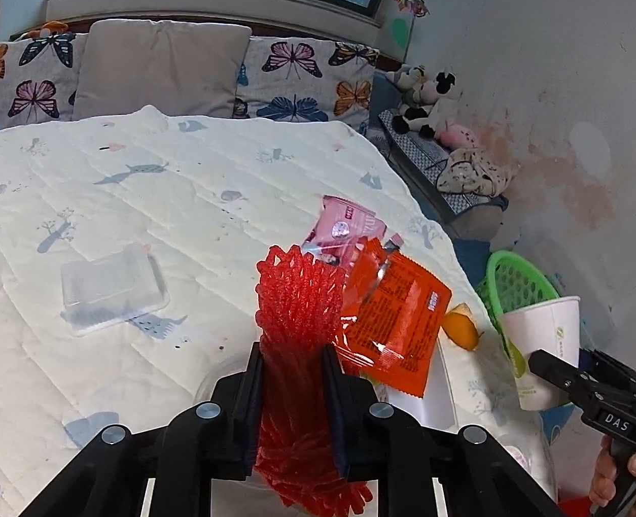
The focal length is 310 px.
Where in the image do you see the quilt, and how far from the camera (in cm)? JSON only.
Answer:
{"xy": [38, 213], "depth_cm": 22.9}

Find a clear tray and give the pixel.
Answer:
[114,289]

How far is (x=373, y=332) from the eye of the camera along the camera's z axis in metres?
0.20

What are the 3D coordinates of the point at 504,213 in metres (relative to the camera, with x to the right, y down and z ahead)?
(0.749, -0.184, 1.079)

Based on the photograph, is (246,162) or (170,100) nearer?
(246,162)

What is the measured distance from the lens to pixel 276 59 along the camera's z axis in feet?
3.08

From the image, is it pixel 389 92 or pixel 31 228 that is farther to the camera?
pixel 389 92

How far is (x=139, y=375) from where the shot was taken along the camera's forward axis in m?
0.18

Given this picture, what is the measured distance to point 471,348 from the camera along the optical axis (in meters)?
0.28

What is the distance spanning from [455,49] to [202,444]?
165.9 cm

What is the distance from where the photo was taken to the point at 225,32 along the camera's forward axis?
82.8 cm

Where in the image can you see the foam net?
(299, 295)

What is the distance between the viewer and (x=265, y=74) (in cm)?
95.3

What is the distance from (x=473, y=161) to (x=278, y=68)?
2.560 feet

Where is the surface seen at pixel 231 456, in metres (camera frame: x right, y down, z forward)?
(-0.020, 0.047, 0.061)

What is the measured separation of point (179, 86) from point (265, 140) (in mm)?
659

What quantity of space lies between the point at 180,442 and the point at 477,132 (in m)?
1.45

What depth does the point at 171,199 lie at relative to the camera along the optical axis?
30.4cm

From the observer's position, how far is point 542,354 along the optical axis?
7.18 inches

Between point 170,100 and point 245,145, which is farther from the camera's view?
point 170,100
